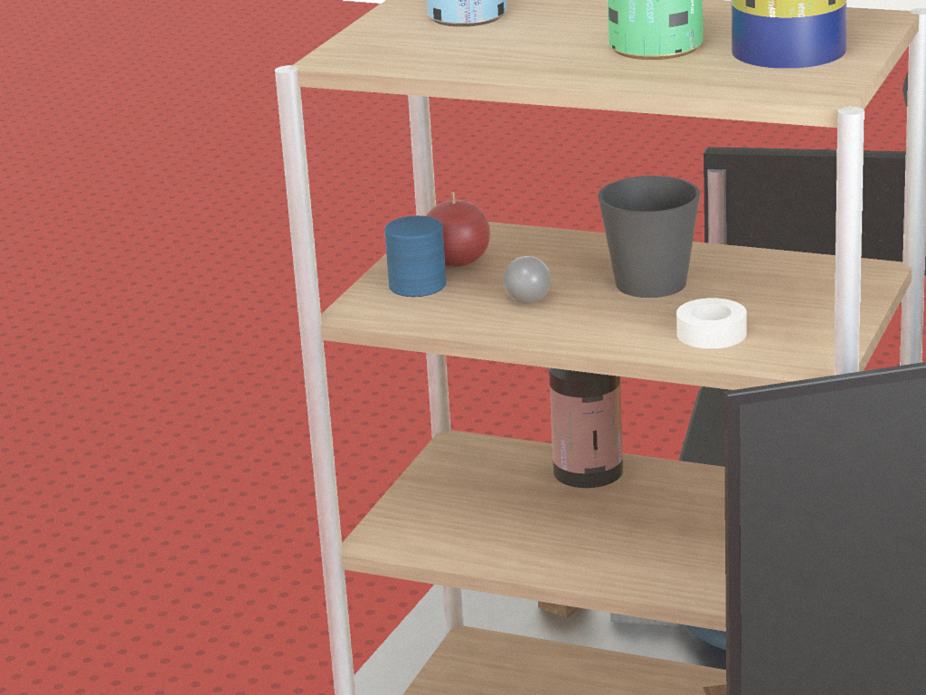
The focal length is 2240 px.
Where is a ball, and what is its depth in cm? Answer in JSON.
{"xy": [526, 280], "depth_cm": 184.8}
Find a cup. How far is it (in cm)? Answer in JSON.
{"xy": [649, 233], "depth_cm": 183.4}
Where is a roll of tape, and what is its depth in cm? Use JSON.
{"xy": [711, 323], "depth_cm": 177.1}
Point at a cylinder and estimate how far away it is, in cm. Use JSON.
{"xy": [415, 256], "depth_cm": 188.2}
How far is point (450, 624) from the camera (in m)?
2.244
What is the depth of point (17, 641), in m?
3.844
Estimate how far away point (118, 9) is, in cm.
734.7
